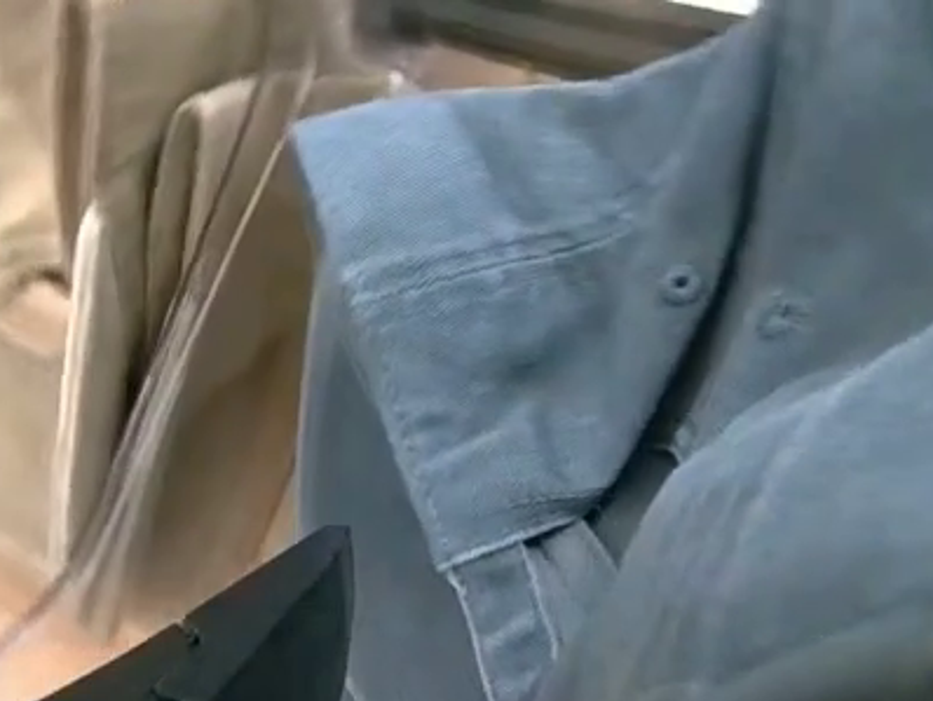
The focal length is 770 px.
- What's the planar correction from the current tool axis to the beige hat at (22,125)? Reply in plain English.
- To center the beige hat at (22,125) on the tool axis, the gripper moves 6.5 inches to the left and 2.4 inches up.
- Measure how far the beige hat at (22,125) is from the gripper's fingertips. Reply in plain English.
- Measured at the fingertips, my distance to the beige hat at (22,125) is 10.2 inches.
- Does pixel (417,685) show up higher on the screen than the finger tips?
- No.
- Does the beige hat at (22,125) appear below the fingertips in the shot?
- No.
